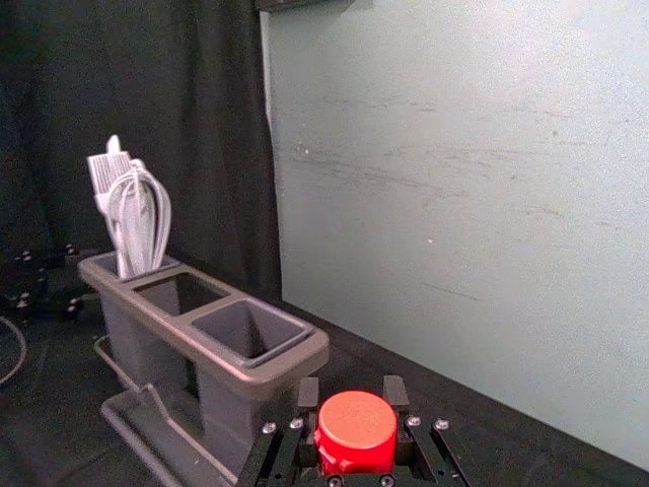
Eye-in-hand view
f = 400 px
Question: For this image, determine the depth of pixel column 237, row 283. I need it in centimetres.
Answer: 68.9

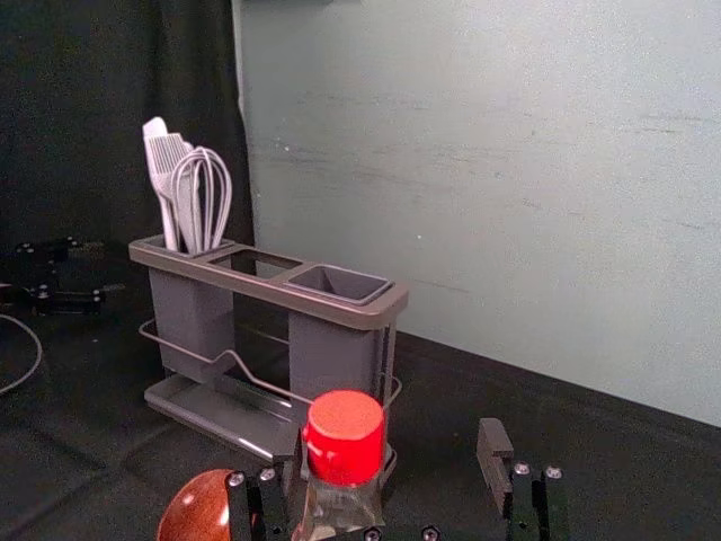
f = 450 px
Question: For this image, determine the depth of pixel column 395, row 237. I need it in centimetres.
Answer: 87.2

